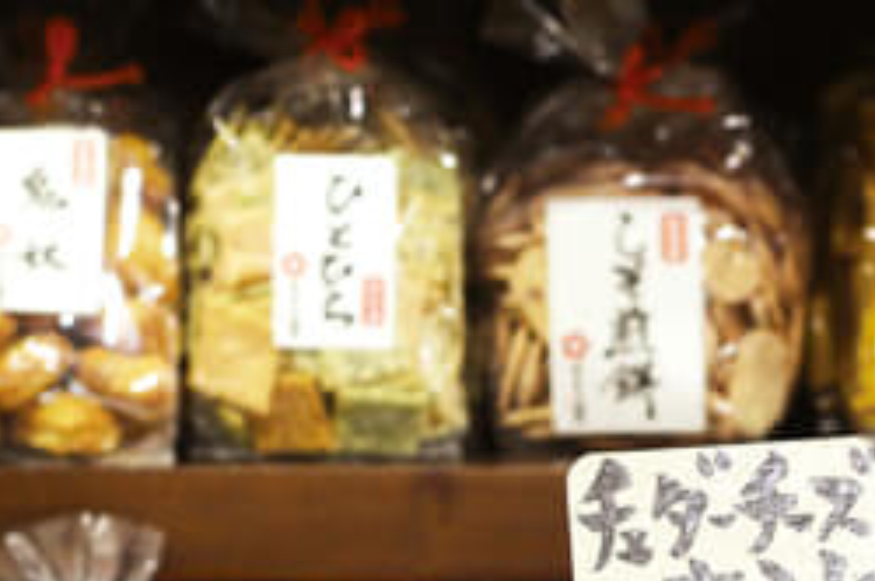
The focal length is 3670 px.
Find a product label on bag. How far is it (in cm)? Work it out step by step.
Location: (624, 316)
Endpoints: (621, 197), (628, 432)
Size in pixels = sqrt((628 - 621)^2 + (432 - 197)^2) = 235 px
Actual size ≈ 9.6 cm
Distance from the camera = focal length * actual size / size in pixels = 3670 * 9.6 / 235 = 149.9 cm
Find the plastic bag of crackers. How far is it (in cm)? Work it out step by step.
Location: (40, 274)
Endpoints: (26, 456), (61, 22)
Size in pixels = sqrt((61 - 26)^2 + (456 - 22)^2) = 435 px
Actual size ≈ 17.7 cm
Distance from the camera = focal length * actual size / size in pixels = 3670 * 17.7 / 435 = 149.3 cm
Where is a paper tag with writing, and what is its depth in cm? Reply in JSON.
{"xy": [729, 547], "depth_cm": 105.6}
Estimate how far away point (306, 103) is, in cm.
156.3
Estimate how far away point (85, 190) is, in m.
1.51
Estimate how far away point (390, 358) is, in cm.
149.5
